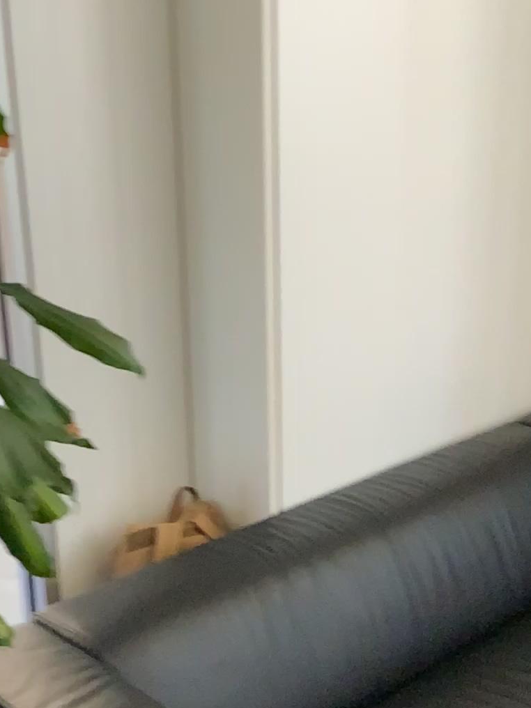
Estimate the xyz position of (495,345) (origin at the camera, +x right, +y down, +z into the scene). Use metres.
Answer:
(0.59, -0.02, 2.86)

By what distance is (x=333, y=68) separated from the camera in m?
2.23

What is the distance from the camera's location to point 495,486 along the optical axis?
249 cm

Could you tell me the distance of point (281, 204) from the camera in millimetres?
2195

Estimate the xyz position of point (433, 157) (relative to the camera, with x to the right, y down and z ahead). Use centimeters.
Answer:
(37, -44, 252)

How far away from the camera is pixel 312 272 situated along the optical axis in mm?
2302

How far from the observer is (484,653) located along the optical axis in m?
2.20

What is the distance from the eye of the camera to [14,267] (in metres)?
2.04

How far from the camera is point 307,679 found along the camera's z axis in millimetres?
2027

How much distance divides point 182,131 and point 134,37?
0.65 ft

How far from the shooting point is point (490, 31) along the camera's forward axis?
2.58m

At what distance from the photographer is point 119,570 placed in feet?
6.78

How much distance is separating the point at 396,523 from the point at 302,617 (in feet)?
1.15

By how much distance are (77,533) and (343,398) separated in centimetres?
65

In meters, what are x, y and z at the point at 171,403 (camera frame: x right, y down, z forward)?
(-0.20, 0.11, 2.40)

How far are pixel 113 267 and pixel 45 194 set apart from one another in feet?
0.76
